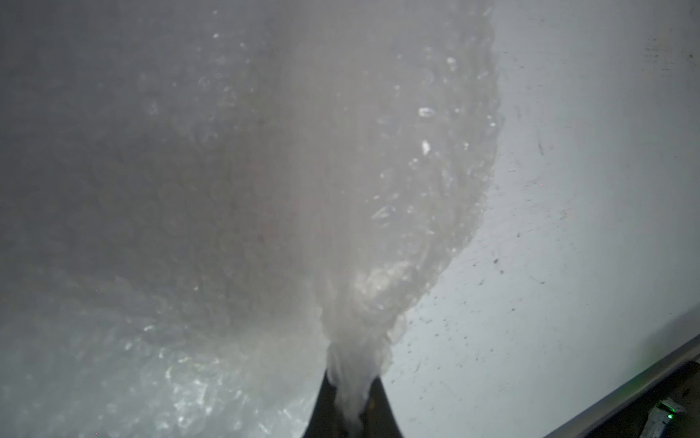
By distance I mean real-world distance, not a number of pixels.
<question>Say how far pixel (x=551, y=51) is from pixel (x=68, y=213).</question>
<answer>My estimate is 10.7 inches.</answer>
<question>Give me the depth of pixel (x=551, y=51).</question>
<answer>Close to 6.4 inches.</answer>
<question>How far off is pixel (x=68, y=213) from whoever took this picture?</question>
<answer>Close to 3.7 inches.</answer>
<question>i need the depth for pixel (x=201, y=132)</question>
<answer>Its depth is about 4.1 inches.</answer>
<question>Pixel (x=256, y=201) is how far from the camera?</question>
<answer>It's roughly 4.4 inches from the lens.</answer>
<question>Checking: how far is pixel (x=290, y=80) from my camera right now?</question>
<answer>Pixel (x=290, y=80) sits about 4.3 inches away.</answer>
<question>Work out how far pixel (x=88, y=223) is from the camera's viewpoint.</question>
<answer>Depth: 3.8 inches.</answer>
